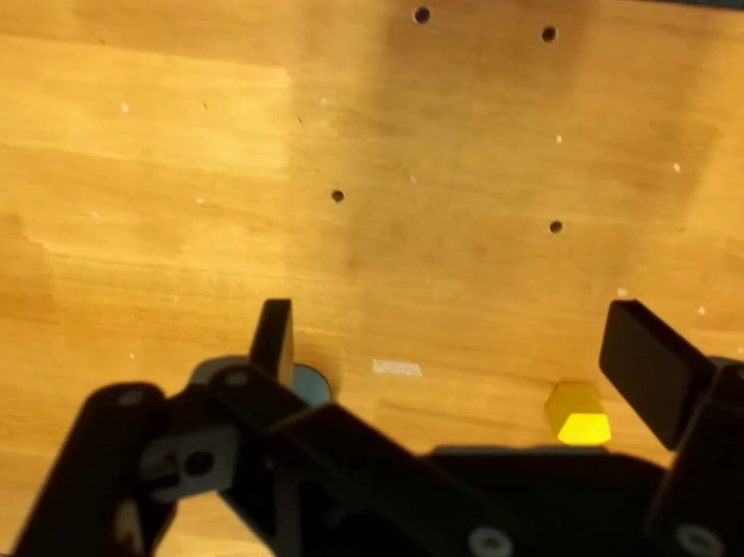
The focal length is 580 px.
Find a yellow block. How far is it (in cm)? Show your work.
Position in the image: (576, 414)
Opposite edges: (546, 414), (605, 414)
Apparent size = 605 - 546 = 59 px
Actual size ≈ 4.7 cm
Depth = focal length · actual size / apparent size = 580 · 4.7 / 59 = 46.2 cm
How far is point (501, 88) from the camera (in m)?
0.385
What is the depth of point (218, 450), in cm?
11.3
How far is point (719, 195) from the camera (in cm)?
40.1
